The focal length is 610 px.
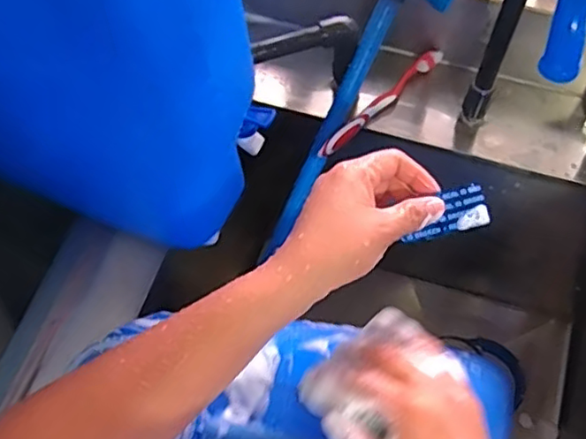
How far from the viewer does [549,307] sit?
92.3 cm

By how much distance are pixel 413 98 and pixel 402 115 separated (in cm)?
2.4

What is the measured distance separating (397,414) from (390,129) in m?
0.477

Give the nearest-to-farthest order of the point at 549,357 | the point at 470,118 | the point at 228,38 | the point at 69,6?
the point at 69,6, the point at 228,38, the point at 470,118, the point at 549,357

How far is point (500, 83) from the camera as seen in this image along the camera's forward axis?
711 millimetres

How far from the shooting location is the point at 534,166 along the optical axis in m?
0.639

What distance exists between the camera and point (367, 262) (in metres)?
0.377

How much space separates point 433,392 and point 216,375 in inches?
5.30

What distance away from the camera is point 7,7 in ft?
1.398

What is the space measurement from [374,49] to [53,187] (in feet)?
1.113

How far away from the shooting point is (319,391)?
0.405 m

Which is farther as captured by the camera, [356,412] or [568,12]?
[356,412]

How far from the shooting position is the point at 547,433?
2.758 ft

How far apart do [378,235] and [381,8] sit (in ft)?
1.104

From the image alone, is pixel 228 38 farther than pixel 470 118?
No

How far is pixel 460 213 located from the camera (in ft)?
1.336

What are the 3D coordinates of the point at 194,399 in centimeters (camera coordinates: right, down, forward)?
(-5.9, 11.0, 37.0)

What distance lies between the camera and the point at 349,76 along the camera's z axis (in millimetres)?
657

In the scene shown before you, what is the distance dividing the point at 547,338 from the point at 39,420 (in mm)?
781

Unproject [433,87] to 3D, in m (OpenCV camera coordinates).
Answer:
(0.174, -0.160, 0.749)

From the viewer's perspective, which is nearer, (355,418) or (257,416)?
(355,418)

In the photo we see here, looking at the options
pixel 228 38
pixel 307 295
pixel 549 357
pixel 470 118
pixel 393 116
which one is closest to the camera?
pixel 307 295

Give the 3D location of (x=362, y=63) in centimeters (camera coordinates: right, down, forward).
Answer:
(7.5, -16.1, 65.0)
